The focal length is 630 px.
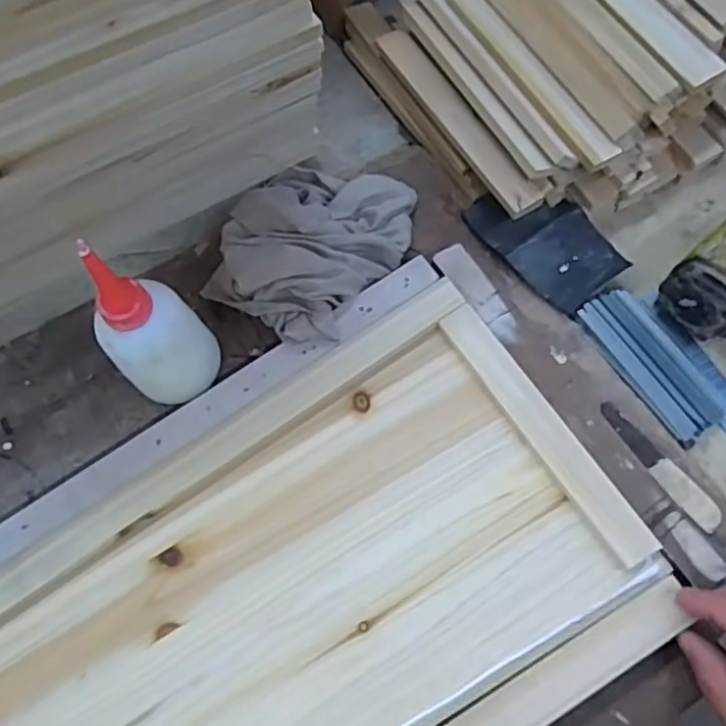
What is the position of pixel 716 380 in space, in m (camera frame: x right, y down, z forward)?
(0.255, 0.013, 0.458)

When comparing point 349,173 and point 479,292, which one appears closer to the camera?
point 479,292

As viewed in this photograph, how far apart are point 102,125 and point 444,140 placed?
0.258 m

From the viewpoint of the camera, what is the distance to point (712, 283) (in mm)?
427

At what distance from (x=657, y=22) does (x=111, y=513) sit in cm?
52.4

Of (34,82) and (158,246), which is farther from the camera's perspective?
(158,246)

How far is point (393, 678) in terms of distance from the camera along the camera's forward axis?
1.241ft

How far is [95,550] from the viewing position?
0.407 metres

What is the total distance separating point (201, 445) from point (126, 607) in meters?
0.110

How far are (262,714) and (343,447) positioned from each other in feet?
0.550

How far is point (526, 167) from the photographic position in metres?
0.468

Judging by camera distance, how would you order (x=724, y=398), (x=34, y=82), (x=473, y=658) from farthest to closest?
(x=724, y=398)
(x=473, y=658)
(x=34, y=82)

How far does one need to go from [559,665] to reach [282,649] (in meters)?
0.164

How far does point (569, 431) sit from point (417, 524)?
0.118 m

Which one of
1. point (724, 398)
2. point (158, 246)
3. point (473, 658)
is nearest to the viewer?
point (473, 658)

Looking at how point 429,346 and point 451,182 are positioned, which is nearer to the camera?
point 429,346

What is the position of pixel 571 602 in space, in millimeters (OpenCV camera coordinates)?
(128, 147, 389)

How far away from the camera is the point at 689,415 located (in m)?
0.437

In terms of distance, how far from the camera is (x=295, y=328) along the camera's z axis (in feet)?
1.499

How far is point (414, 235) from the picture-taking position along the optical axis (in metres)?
0.510

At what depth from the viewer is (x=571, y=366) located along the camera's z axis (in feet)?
1.499

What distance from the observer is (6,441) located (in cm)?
45.5

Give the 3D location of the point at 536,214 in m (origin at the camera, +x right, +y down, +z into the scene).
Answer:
(0.137, -0.117, 0.497)
